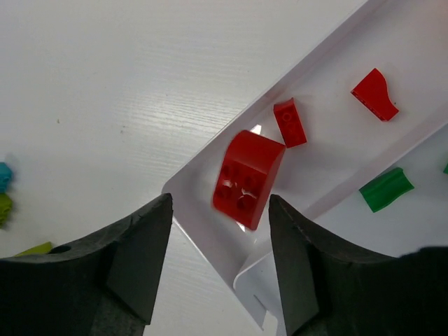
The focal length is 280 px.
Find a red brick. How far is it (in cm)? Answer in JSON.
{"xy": [248, 178], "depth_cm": 17.1}
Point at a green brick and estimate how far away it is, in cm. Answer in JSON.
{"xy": [385, 189], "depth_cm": 19.0}
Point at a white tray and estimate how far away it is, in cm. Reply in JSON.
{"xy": [203, 231], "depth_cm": 23.0}
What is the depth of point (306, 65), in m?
0.19
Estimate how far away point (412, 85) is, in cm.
18.7
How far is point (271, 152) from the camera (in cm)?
17.1
